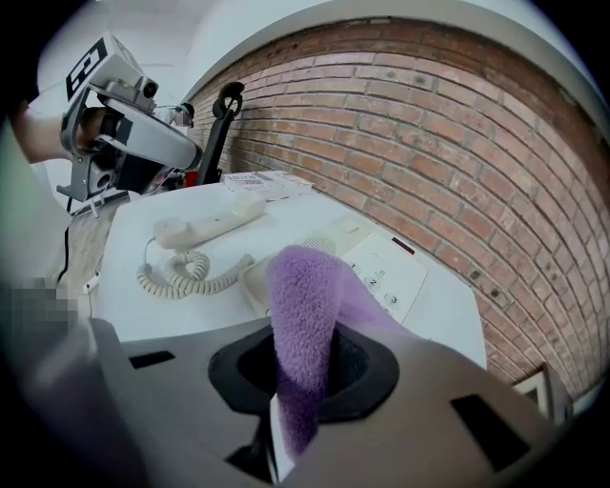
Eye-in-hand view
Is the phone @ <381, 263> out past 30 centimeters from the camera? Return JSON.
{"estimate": false}
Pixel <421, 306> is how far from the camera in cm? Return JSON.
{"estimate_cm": 20.8}
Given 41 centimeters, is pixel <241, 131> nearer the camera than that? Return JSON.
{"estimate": false}
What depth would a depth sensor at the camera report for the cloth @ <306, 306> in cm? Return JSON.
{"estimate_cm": 6.6}
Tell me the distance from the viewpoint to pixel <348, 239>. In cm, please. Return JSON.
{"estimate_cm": 19.9}
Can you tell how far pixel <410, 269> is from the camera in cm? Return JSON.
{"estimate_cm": 16.5}
